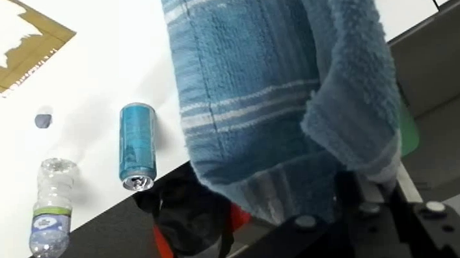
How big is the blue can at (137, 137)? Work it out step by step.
Physical size ≈ 17.4 cm
Endpoints: (137, 103), (137, 191)
Apparent size = 191 - 103 = 88 px
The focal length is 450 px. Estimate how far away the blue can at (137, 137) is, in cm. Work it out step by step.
Distance = focal length × physical size / apparent size = 450 × 17.4 / 88 = 89.0 cm
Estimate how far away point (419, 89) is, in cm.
162.9
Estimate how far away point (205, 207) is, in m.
1.34
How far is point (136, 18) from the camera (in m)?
0.71
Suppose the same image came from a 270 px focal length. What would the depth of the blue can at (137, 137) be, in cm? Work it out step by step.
Distance = focal length × physical size / apparent size = 270 × 17.4 / 88 = 53.4 cm
